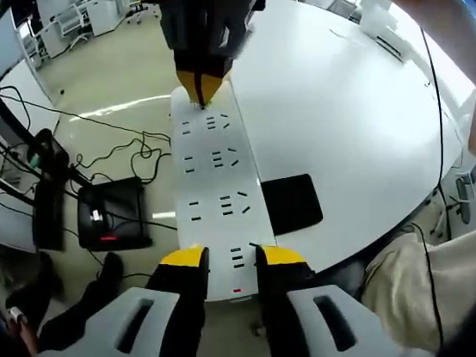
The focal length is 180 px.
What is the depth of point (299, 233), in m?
0.14
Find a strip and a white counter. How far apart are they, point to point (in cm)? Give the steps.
Strip: at (219, 188), depth ≈ 14.5 cm
White counter: at (346, 121), depth ≈ 21.7 cm
Offset across the image ≈ 19.5 cm
Depth offset = 21.7 − 14.5 = 7.2 cm
Straight-line distance = √(offset across the image² + depth offset²) = √(19.5² + 7.2²) = 20.8 cm
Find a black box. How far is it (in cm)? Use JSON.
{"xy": [112, 212], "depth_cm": 76.8}
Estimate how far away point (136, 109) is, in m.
1.16
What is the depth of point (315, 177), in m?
0.17
